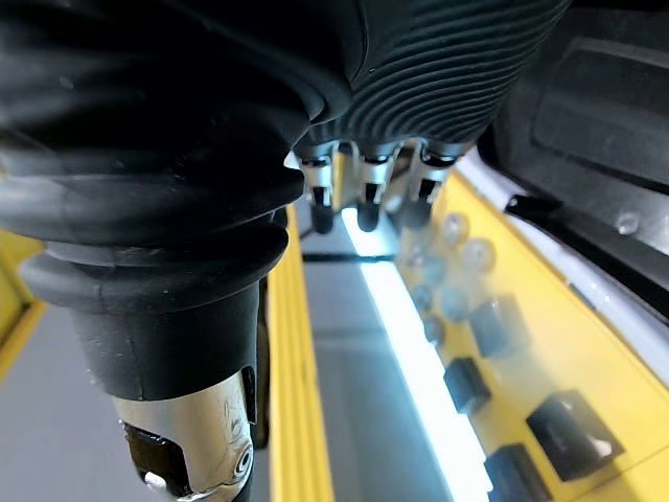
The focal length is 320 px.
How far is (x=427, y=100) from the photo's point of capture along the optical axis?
89 millimetres

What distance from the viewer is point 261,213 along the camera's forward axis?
0.209 feet

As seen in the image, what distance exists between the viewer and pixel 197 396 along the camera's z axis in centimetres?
7.3

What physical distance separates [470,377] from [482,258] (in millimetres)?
292

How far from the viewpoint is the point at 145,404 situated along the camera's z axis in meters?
0.070

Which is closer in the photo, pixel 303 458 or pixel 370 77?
pixel 370 77

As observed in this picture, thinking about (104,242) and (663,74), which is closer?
(104,242)

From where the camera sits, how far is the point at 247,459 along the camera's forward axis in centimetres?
9.3

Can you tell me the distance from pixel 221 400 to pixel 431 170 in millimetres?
124

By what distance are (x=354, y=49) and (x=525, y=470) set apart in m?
0.809

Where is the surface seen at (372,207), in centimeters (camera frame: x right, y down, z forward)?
(2.6, -3.3, 18.0)

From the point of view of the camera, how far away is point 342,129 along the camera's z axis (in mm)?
100

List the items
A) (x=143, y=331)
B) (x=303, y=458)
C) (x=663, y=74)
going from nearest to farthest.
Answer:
(x=143, y=331) → (x=663, y=74) → (x=303, y=458)

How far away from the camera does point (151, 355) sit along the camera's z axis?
0.210 feet

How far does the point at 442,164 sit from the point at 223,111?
110 millimetres

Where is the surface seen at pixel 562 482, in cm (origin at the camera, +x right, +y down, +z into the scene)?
(41.0, 37.4, 54.8)

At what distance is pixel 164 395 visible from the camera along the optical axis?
6.9 centimetres

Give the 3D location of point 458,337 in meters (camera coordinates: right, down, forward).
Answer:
(0.341, 0.184, 0.828)

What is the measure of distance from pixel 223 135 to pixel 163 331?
0.039 metres

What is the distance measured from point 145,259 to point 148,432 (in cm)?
4.4

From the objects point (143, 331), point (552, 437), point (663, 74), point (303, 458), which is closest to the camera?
point (143, 331)

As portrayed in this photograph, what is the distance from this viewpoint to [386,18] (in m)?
0.062

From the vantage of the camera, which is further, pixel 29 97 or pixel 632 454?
pixel 632 454
